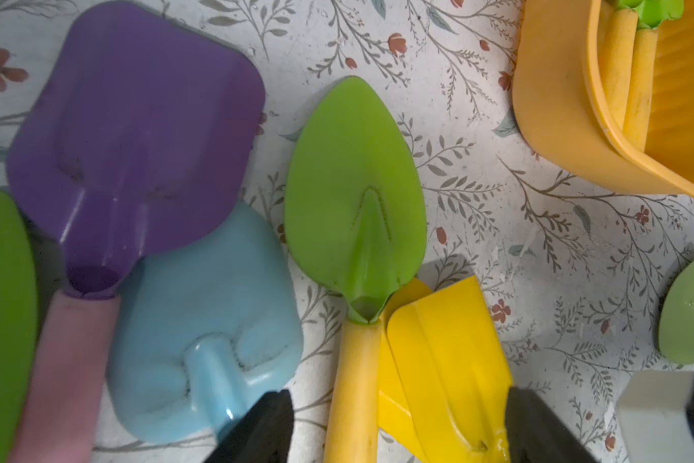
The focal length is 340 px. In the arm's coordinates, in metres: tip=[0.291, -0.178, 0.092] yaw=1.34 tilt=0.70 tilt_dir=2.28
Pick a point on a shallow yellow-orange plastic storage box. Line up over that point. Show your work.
Shallow yellow-orange plastic storage box: pixel (692, 161)
Spot straight below the gripper: (319, 337)
Offset right in the image ~ 0.256 m
Offset up in the image ~ 0.097 m
Image right, in the arm's axes = (cos(yaw), sin(yaw)) = (cos(1.34), sin(1.34)) = (0.229, 0.973)
Image up, in the arm's axes = (-sin(yaw), cos(yaw)) = (-0.973, 0.229)
Move = offset right * image right + offset up * image up = 0.256 * (0.229, 0.973) + 0.097 * (-0.973, 0.229) = (-0.036, 0.271) m
New position = tip + move = (0.291, -0.178) + (-0.036, 0.271) = (0.255, 0.093) m
Distance to move = sqrt((-0.036)**2 + 0.271**2) = 0.273 m
Lined up to begin with (within 0.02 m)? 0.273 >= 0.02, so no
